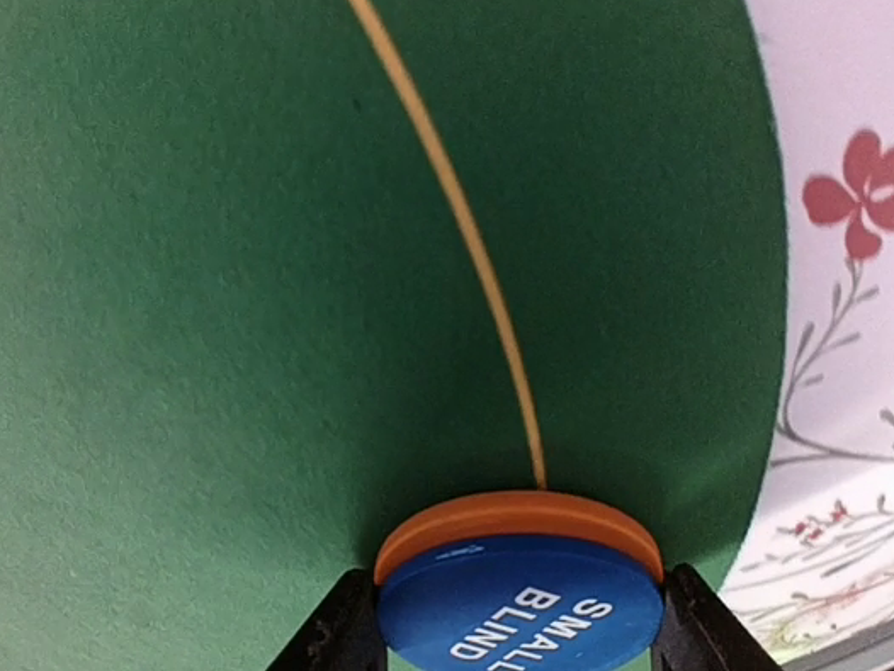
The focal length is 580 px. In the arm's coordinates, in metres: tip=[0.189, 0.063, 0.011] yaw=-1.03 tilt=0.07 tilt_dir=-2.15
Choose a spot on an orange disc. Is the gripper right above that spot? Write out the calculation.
Orange disc: pixel (503, 512)
Going straight down, the gripper lands at: (521, 597)
Offset right in the image ≈ -0.002 m
Offset up in the image ≈ 0.026 m
Image right, in the arm's axes = (cos(yaw), sin(yaw)) = (cos(-1.03), sin(-1.03)) = (0.515, -0.857)
Image up, in the arm's axes = (-sin(yaw), cos(yaw)) = (0.857, 0.515)
Move = offset right * image right + offset up * image up = -0.002 * (0.515, -0.857) + 0.026 * (0.857, 0.515) = (0.021, 0.015) m
Goal = tip + move = (0.189, 0.063) + (0.021, 0.015) = (0.210, 0.078) m
Length of the move = sqrt(0.021^2 + 0.015^2) = 0.026 m
Lined up (within 0.02 m)? 0.026 >= 0.02, so no
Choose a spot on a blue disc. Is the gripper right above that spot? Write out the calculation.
Blue disc: pixel (493, 610)
Going straight down, the gripper lands at: (521, 597)
Offset right in the image ≈ -0.005 m
Offset up in the image ≈ 0.010 m (as if seen from straight overhead; perspective puts the point's pixel below the landing spot)
Image right, in the arm's axes = (cos(yaw), sin(yaw)) = (cos(-1.03), sin(-1.03)) = (0.515, -0.857)
Image up, in the arm's axes = (-sin(yaw), cos(yaw)) = (0.857, 0.515)
Move = offset right * image right + offset up * image up = -0.005 * (0.515, -0.857) + 0.010 * (0.857, 0.515) = (0.006, 0.009) m
Goal = tip + move = (0.189, 0.063) + (0.006, 0.009) = (0.195, 0.072) m
Length of the move = sqrt(0.006^2 + 0.009^2) = 0.011 m
Lined up (within 0.02 m)? 0.011 < 0.02, so yes
